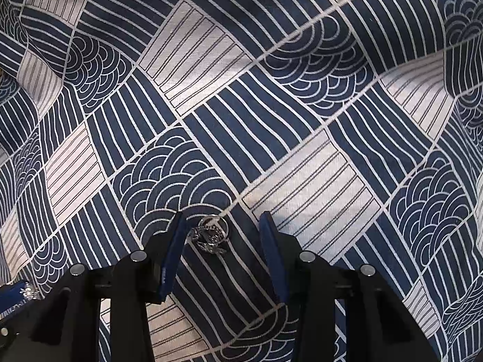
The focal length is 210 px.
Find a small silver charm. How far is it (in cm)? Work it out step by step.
Position in the image: (209, 233)
Edges: (205, 252), (211, 214)
Size in pixels = √((211 - 205)² + (252 - 214)²) = 38 px
Real size ≈ 2.4 cm
Distance from the camera = focal length · real size / size in pixels = 210 · 2.4 / 38 = 13.3 cm
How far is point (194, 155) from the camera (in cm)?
14.1
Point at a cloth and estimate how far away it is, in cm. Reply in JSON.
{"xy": [315, 79], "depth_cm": 14.0}
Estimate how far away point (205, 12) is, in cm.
12.0
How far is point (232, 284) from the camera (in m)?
0.113
